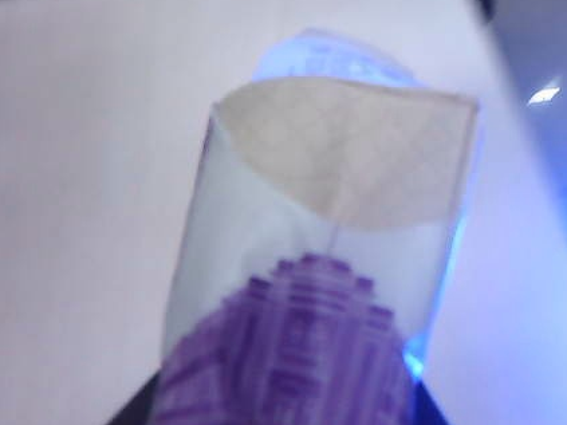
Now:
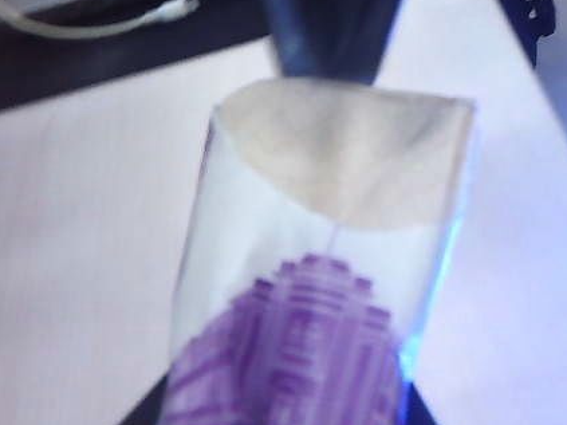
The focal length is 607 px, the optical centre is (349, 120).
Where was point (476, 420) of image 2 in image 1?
hidden
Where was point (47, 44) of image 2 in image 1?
out of view
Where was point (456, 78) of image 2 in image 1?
[407, 20]
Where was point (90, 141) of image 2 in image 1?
[15, 40]
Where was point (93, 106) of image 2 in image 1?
[21, 5]
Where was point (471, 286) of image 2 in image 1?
hidden
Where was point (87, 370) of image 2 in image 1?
out of view
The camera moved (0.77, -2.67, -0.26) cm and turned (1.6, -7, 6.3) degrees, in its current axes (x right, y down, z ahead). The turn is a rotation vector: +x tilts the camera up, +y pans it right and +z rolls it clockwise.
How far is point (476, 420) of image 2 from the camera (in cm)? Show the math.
Same point in image 1: hidden, so can't triangulate
Estimated depth ≈ 22.4 cm
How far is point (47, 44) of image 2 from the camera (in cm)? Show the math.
Same point in image 1: out of view, so can't triangulate
Estimated depth ≈ 38.1 cm
